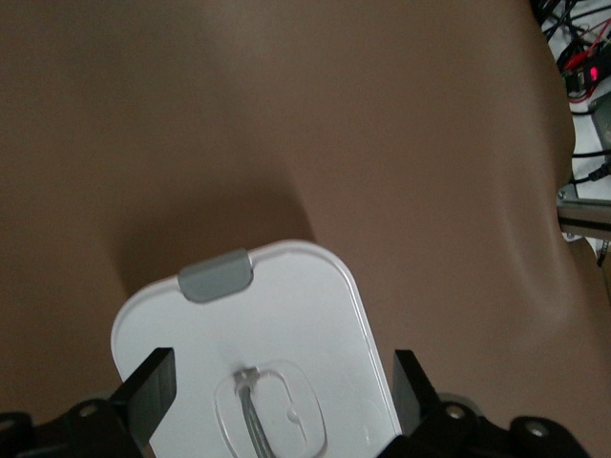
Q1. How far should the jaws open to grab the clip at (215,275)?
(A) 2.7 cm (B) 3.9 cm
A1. (B) 3.9 cm

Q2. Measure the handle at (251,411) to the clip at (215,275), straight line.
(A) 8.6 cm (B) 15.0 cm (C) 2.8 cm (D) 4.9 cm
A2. (B) 15.0 cm

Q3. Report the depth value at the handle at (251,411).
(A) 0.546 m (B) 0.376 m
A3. (B) 0.376 m

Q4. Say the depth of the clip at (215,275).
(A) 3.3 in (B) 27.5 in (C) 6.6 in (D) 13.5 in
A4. (D) 13.5 in

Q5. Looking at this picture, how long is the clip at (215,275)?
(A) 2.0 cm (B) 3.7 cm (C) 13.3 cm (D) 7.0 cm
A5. (D) 7.0 cm

